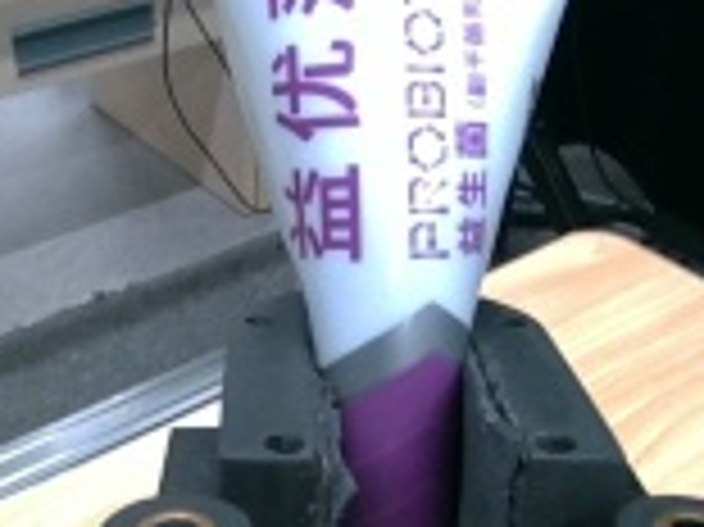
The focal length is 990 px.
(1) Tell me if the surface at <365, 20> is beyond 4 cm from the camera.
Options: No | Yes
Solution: Yes
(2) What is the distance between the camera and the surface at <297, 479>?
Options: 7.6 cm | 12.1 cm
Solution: 7.6 cm
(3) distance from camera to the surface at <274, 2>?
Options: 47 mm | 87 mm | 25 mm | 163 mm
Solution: 87 mm
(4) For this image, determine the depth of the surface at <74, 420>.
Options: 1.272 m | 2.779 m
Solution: 1.272 m
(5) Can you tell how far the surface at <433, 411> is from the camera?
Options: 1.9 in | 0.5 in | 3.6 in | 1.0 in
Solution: 3.6 in
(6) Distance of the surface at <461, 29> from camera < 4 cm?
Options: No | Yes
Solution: No
